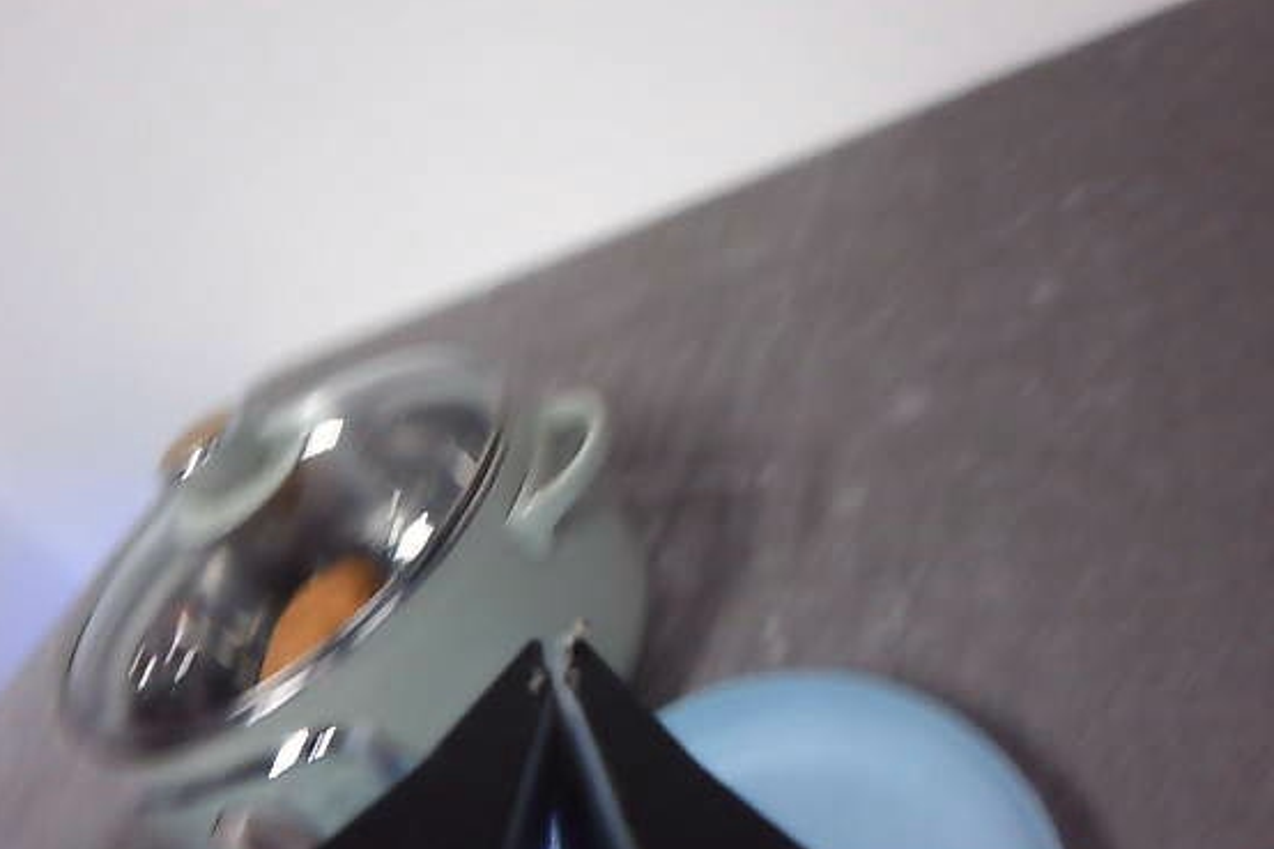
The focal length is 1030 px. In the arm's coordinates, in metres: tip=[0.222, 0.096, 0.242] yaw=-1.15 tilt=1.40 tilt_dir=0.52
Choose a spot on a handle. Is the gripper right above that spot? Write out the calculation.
Handle: at (550, 491)
Going straight down, the gripper lands: below the image
Error right in the image ≈ -0.061 m
Error up in the image ≈ 0.228 m
Image right, in the arm's axes = (cos(yaw), sin(yaw)) = (cos(-1.15), sin(-1.15)) = (0.408, -0.913)
Image up, in the arm's axes = (-sin(yaw), cos(yaw)) = (0.913, 0.408)
Move = error right × image right + error up × image up = -0.061 × (0.408, -0.913) + 0.228 × (0.913, 0.408) = (0.183, 0.149) m
Goal = tip + move = (0.222, 0.096) + (0.183, 0.149) = (0.405, 0.245) m
Length of the move = √(0.183² + 0.149²) = 0.236 m
Lined up (within 0.02 m)? 0.236 ≥ 0.02, so no
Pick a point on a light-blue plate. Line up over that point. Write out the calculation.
Light-blue plate: at (877, 778)
Going straight down, the gripper lands: below the image
Error right in the image ≈ 0.006 m
Error up in the image ≈ 0.151 m
Image right, in the arm's axes = (cos(yaw), sin(yaw)) = (cos(-1.15), sin(-1.15)) = (0.408, -0.913)
Image up, in the arm's axes = (-sin(yaw), cos(yaw)) = (0.913, 0.408)
Move = error right × image right + error up × image up = 0.006 × (0.408, -0.913) + 0.151 × (0.913, 0.408) = (0.140, 0.056) m
Goal = tip + move = (0.222, 0.096) + (0.140, 0.056) = (0.362, 0.152) m
Length of the move = √(0.140² + 0.056²) = 0.151 m
Lined up before the move (within 0.02 m)? 0.151 ≥ 0.02, so no
